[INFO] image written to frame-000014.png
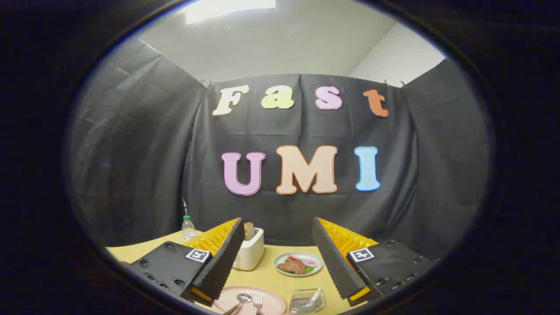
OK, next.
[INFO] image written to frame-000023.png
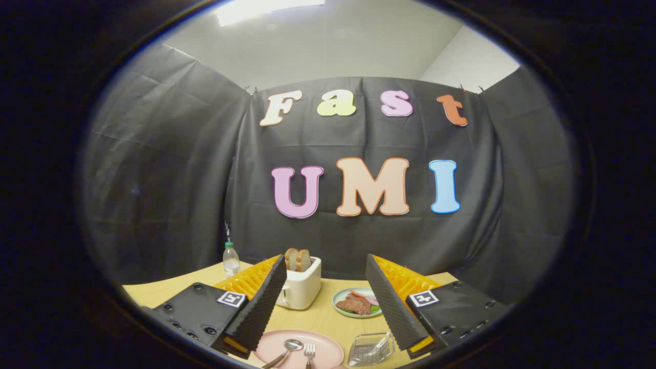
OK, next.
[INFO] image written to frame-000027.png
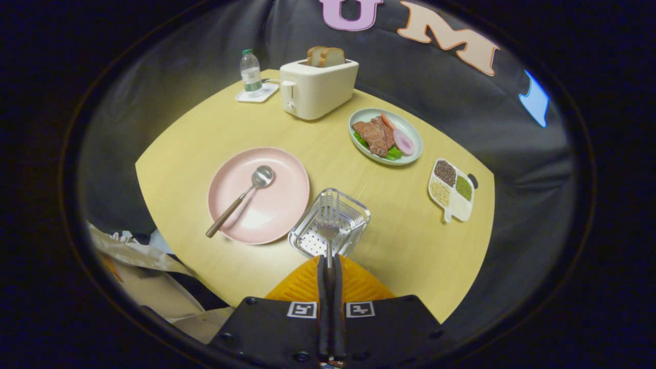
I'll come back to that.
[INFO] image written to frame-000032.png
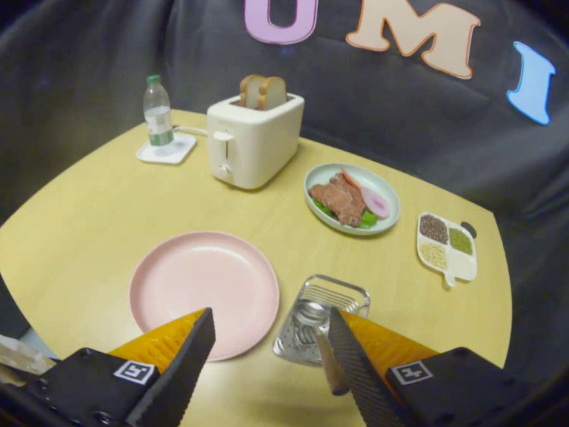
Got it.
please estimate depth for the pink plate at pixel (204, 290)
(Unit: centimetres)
approx. 31.2 cm
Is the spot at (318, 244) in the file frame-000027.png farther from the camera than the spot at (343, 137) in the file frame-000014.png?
no
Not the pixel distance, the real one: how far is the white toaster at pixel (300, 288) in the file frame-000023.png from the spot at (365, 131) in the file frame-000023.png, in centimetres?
approx. 81.0 cm
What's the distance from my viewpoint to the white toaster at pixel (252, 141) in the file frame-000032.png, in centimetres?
approx. 38.2 cm
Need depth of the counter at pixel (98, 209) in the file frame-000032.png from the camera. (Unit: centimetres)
approx. 39.7 cm
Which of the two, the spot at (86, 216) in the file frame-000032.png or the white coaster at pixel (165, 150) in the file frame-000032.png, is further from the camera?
the white coaster at pixel (165, 150) in the file frame-000032.png
